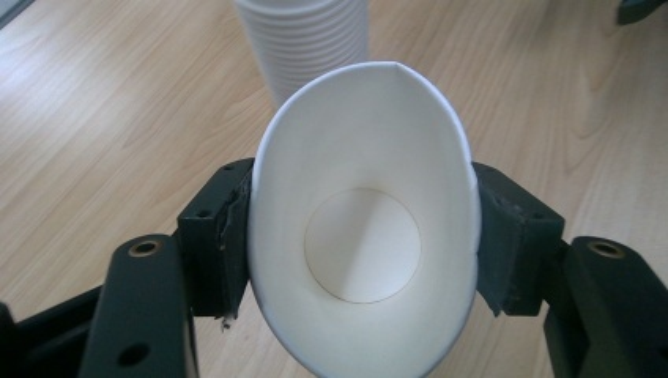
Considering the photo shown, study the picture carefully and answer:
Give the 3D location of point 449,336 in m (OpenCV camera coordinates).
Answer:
(0.029, 0.036, 0.084)

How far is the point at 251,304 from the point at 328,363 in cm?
12.7

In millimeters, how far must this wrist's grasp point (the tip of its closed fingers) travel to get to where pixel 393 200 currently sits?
33

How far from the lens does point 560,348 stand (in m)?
0.07

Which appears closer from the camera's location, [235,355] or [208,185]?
[208,185]

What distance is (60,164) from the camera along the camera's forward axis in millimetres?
256

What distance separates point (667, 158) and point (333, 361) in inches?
9.97

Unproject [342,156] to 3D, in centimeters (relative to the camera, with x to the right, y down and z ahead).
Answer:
(0.3, -1.3, 13.2)

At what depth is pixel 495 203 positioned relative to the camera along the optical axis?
0.08m

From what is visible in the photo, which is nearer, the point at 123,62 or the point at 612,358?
the point at 612,358

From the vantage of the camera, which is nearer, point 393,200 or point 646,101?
point 393,200

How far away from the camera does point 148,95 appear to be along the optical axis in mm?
276

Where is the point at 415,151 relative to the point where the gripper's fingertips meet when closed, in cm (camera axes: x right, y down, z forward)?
(1.8, -1.5, 0.8)

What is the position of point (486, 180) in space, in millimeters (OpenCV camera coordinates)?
(41, -2, 92)

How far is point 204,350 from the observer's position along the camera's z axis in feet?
0.64

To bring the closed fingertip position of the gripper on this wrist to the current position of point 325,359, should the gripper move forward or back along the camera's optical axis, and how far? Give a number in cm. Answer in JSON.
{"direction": "back", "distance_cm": 2.3}

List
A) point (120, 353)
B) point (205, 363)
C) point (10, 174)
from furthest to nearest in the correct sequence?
point (10, 174)
point (205, 363)
point (120, 353)

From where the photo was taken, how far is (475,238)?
9.2 centimetres

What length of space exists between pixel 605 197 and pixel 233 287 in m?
0.23

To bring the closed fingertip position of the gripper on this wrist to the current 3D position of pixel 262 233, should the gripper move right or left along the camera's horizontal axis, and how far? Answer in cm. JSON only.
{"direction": "left", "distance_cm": 3.0}

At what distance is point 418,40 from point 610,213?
180 mm

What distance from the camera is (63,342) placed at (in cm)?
6.5

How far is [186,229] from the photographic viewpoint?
0.244 feet

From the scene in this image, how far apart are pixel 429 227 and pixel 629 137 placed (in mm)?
194

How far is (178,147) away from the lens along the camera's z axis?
0.25m

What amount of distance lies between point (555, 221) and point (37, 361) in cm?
10.5

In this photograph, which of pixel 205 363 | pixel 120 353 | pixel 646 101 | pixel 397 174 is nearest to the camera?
pixel 120 353
